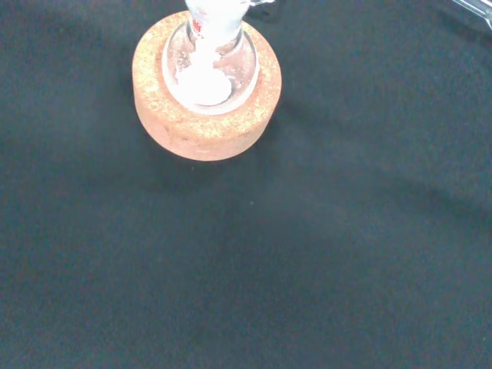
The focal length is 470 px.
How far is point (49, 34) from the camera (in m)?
0.267
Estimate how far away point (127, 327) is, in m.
0.223
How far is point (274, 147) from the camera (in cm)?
27.1
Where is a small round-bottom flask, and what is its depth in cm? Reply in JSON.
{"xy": [211, 67], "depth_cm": 22.8}
